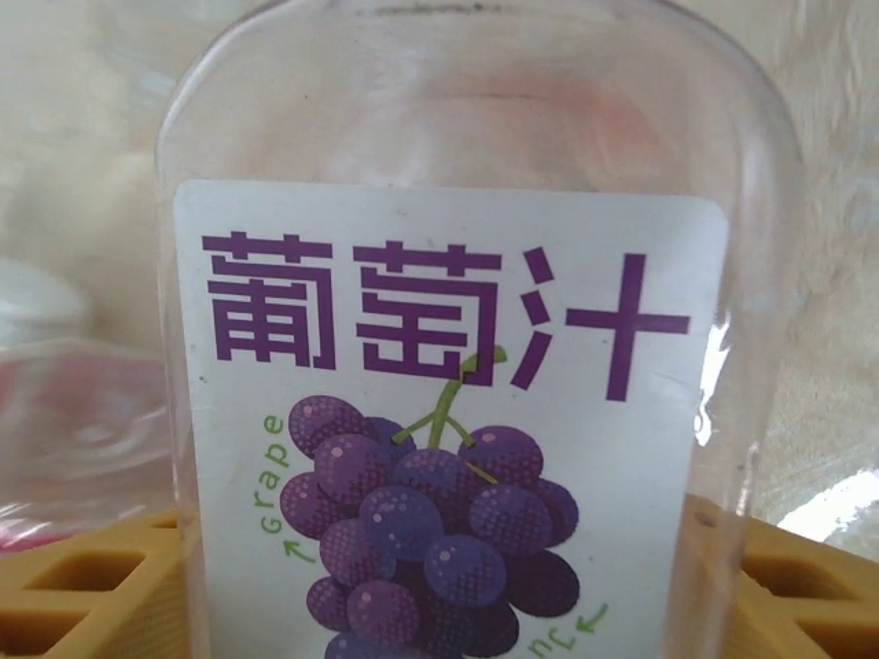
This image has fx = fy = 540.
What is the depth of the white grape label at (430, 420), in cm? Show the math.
True span: about 5.4 cm
Endpoints: (192, 420), (692, 420)
Apparent span = 692 - 192 = 500 px
Depth = focal length * true span / apparent span = 540 * 5.4 / 500 = 5.8 cm
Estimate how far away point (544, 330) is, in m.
0.055
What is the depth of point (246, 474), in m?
0.061
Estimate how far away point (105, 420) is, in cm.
17.1
